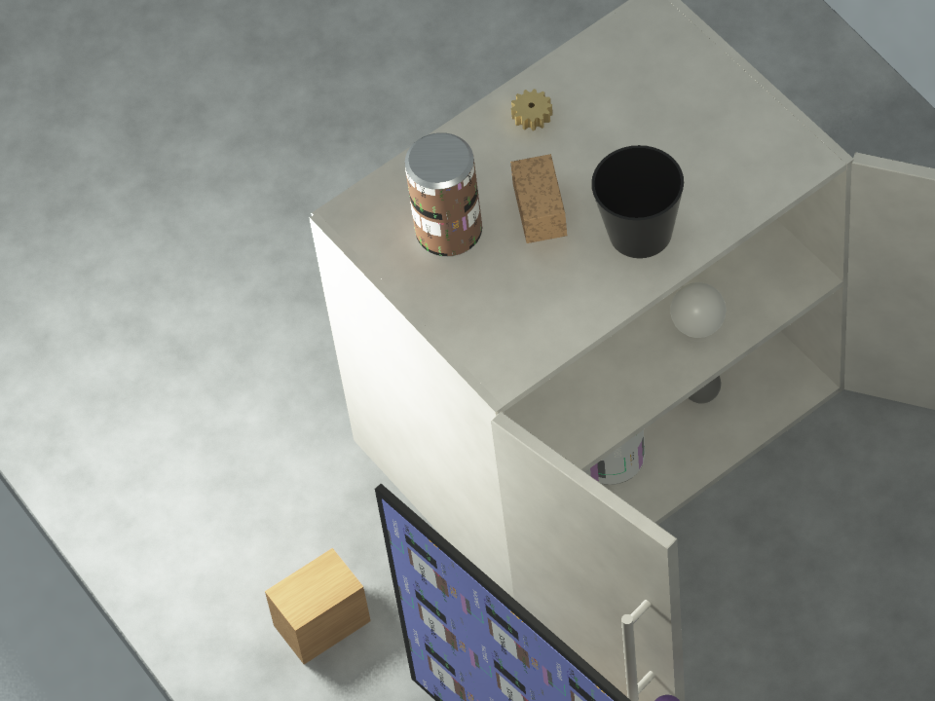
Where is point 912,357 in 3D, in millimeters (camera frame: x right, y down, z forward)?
(471, 8, 3587)

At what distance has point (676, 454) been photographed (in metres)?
3.65

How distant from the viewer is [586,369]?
3.47 metres

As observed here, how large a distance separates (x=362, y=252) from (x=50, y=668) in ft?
3.79

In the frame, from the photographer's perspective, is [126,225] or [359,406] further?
[126,225]

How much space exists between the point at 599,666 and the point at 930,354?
0.49 m

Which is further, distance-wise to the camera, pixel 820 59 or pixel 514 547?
pixel 820 59

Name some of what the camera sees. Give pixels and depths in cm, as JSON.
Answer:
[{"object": "gear", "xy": [532, 109], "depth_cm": 337.6}, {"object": "can", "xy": [443, 194], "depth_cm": 321.2}]

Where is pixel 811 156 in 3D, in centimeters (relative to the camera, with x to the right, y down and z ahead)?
(34.0, -19.2, 333.8)

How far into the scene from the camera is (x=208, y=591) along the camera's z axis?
3608 mm

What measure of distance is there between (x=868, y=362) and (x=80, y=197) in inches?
37.00

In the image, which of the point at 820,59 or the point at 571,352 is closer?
the point at 571,352

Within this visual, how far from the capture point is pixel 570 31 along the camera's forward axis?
3.98 metres

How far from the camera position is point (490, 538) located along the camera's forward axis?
347.2cm

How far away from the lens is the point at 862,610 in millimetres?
3536

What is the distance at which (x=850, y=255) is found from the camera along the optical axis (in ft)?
11.37

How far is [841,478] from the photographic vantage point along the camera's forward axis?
3625mm

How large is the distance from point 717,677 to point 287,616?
1.474 ft
